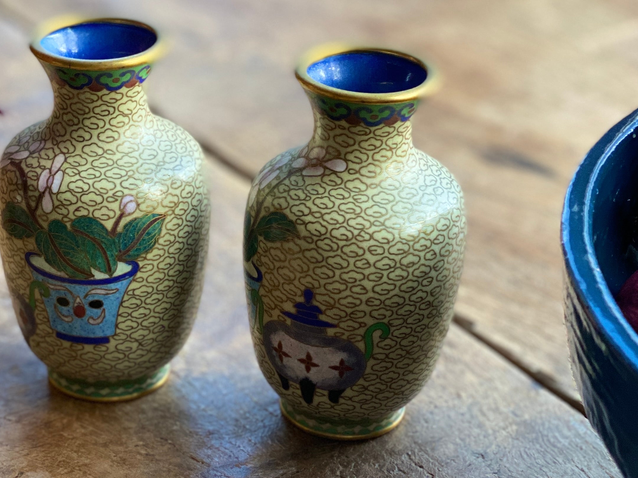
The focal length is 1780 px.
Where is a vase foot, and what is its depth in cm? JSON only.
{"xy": [108, 386], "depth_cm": 63.5}
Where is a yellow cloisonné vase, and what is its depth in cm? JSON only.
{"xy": [352, 250], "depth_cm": 56.7}
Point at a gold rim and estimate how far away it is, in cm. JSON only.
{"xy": [363, 97], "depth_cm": 56.0}
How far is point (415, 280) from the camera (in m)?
0.574
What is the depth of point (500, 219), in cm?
76.1
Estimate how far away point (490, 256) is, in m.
0.730
